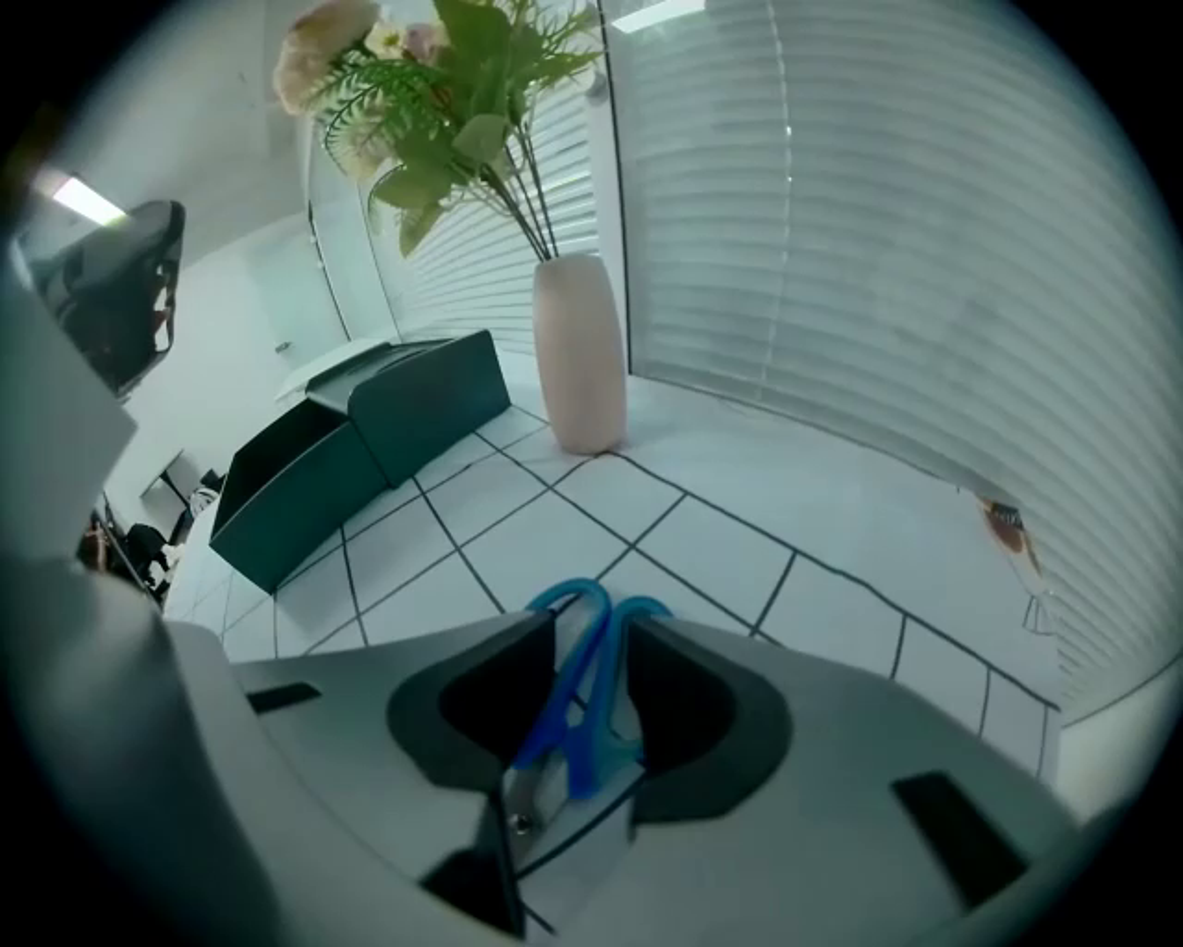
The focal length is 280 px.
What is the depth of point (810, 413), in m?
0.237
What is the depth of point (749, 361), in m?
0.254
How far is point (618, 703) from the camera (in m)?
0.086
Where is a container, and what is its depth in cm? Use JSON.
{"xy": [353, 452], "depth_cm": 16.1}
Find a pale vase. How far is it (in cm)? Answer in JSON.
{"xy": [583, 350], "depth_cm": 15.8}
